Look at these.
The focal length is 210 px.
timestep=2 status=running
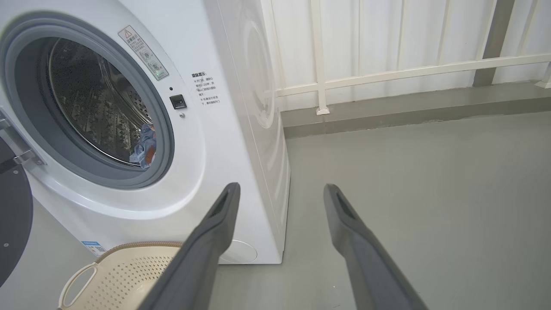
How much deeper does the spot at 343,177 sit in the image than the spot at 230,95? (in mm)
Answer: 503 millimetres
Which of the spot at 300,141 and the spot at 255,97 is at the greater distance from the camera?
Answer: the spot at 300,141
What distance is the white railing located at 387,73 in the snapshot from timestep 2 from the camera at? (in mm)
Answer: 1036 millimetres
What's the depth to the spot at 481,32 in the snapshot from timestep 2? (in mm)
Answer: 924 millimetres
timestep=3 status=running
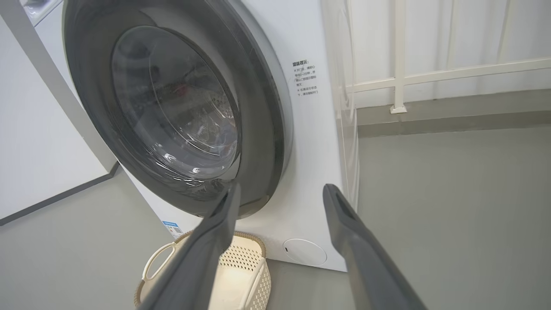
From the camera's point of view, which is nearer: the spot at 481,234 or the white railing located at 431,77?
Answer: the spot at 481,234
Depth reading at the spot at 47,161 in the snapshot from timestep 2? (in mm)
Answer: 437 millimetres
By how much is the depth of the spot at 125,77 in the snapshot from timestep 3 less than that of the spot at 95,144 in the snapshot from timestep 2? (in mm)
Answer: 88 millimetres
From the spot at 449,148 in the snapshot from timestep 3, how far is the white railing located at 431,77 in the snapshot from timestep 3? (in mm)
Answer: 328 millimetres
